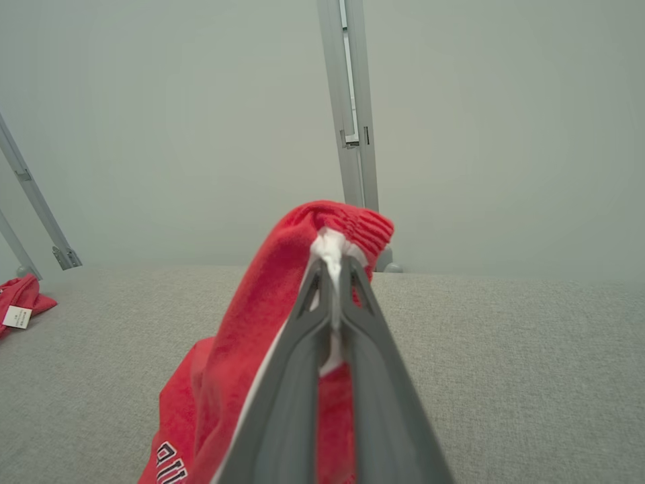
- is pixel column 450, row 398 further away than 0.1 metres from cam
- Yes.
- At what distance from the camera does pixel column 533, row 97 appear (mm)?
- 534 millimetres.
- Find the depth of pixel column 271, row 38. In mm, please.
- 603 millimetres.
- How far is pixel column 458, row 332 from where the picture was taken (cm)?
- 31.4 centimetres.
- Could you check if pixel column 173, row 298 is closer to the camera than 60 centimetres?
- Yes.
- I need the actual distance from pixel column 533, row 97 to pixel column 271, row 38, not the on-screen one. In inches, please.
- 18.4 inches.
